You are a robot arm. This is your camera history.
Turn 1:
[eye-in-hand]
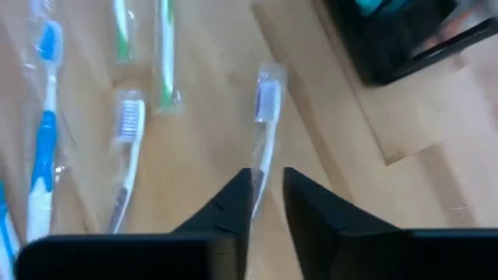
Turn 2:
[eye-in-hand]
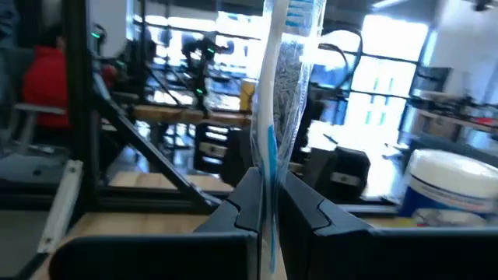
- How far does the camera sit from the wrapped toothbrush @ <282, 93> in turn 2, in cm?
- 10.3 centimetres
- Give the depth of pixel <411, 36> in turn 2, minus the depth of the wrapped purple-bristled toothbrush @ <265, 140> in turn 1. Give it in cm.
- 389.3 centimetres
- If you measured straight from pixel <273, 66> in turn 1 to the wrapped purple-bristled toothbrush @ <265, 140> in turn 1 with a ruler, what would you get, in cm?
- 6.0 centimetres
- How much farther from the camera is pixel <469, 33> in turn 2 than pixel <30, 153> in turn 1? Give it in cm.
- 353.6 centimetres
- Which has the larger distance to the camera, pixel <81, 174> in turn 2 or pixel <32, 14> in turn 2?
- Pixel <32, 14> in turn 2
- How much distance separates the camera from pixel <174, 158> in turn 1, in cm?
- 20.3 centimetres
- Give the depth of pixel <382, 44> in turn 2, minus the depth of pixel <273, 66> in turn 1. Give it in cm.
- 392.9 centimetres
